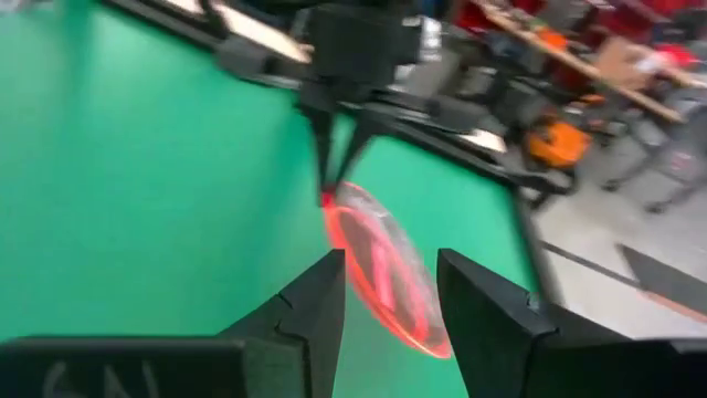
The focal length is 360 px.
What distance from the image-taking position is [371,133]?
0.815 feet

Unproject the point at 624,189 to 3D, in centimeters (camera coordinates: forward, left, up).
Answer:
(339.7, -258.8, 12.1)

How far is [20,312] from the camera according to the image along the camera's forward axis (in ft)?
0.769

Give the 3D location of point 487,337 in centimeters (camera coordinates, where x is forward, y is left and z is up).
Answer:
(7.4, -2.8, -2.8)

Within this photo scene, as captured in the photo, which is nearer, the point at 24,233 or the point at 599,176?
the point at 24,233

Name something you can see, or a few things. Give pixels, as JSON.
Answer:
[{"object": "plate", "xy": [387, 276]}]

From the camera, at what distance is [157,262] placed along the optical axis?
29.2cm

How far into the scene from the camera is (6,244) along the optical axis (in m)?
0.256

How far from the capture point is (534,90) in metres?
2.718

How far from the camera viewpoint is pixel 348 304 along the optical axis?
1.120 ft

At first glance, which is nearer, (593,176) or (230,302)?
(230,302)

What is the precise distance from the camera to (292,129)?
484mm

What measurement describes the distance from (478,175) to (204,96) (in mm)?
442

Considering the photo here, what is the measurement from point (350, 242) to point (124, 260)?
183 millimetres

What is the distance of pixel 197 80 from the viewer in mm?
472

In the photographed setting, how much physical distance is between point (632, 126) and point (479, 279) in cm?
425.2

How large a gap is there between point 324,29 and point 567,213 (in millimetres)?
2886

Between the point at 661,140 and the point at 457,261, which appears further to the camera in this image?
the point at 661,140
